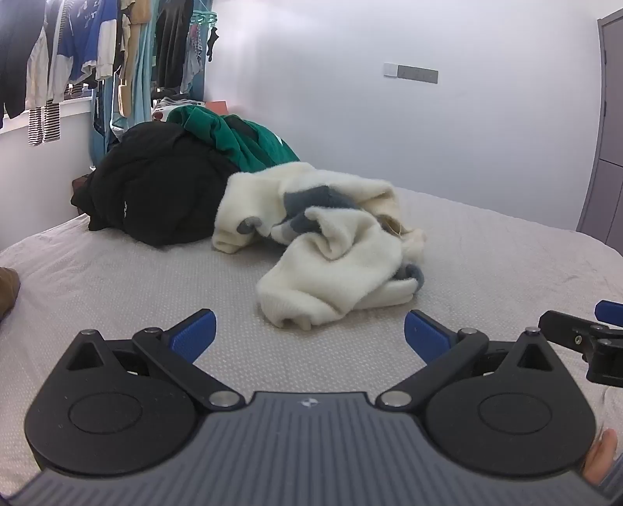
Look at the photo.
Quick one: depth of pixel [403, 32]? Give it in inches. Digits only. 54.4
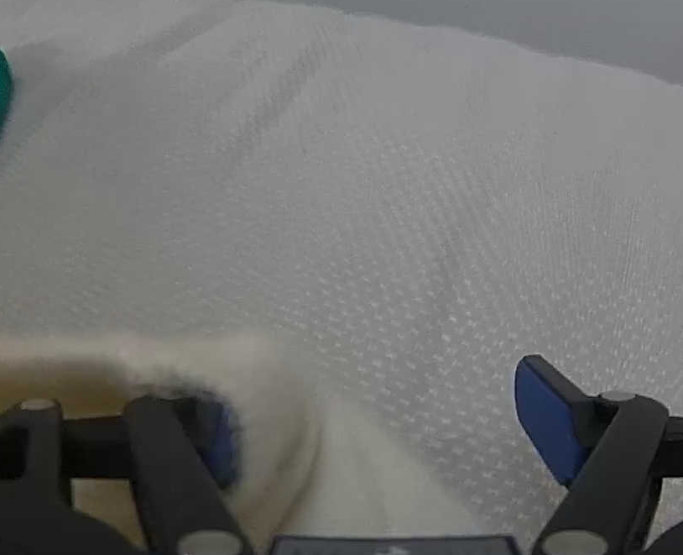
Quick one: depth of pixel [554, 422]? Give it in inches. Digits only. 4.1
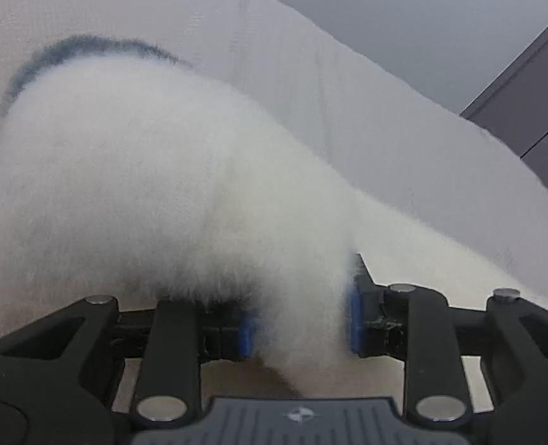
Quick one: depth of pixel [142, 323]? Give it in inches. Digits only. 3.8
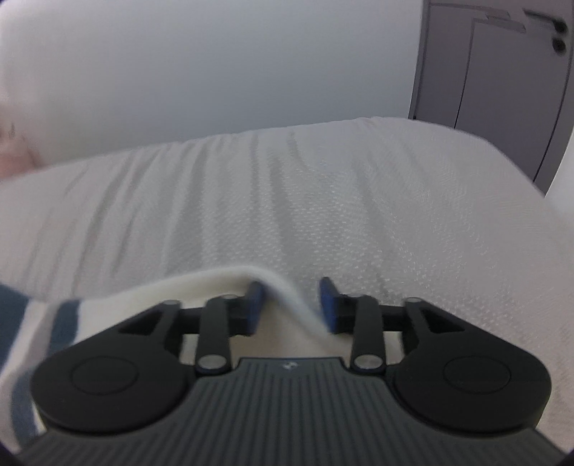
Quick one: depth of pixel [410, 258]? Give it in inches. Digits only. 6.8
